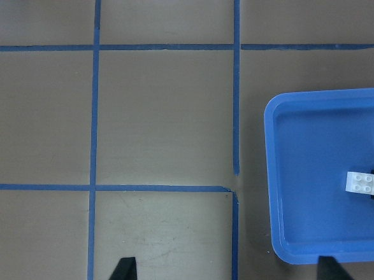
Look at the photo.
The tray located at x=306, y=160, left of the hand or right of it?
right
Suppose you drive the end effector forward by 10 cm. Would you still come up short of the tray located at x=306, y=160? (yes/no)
Yes.
